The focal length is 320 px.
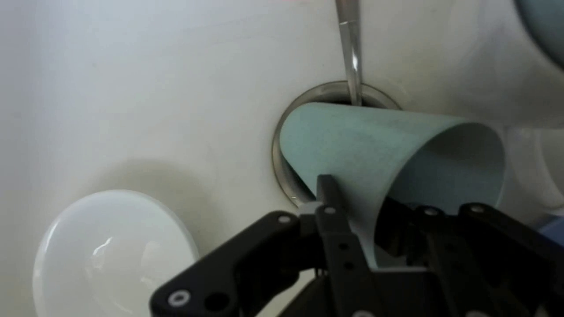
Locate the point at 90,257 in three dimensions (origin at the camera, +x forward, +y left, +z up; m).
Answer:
(0.268, 0.160, -0.081)

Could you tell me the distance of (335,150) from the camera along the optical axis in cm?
17.0

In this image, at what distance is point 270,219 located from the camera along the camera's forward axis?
4.71 inches

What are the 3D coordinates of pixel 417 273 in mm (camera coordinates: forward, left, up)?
(91, -38, -32)

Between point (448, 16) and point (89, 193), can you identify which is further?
point (89, 193)

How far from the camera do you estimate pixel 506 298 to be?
0.326 feet

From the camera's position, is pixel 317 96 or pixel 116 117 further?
pixel 116 117

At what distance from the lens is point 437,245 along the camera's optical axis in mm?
98

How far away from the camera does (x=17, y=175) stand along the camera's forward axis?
295 millimetres

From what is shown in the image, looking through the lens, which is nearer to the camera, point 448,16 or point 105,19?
point 448,16

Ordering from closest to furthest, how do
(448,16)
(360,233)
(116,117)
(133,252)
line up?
(360,233)
(448,16)
(133,252)
(116,117)

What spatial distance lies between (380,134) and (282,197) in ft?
0.435

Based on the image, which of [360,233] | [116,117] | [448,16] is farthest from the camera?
[116,117]

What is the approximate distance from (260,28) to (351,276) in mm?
228

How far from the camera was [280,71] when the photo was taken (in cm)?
26.2

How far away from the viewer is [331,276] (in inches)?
3.33

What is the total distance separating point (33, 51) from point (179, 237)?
0.224 m

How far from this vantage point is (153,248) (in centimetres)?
26.2

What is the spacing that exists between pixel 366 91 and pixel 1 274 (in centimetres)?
33.4

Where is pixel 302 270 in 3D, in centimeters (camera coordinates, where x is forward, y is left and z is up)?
(12.7, -0.7, -4.4)

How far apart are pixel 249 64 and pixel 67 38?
17.1 centimetres

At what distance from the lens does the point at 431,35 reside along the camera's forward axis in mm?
238

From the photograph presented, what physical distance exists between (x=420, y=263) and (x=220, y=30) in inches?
9.54
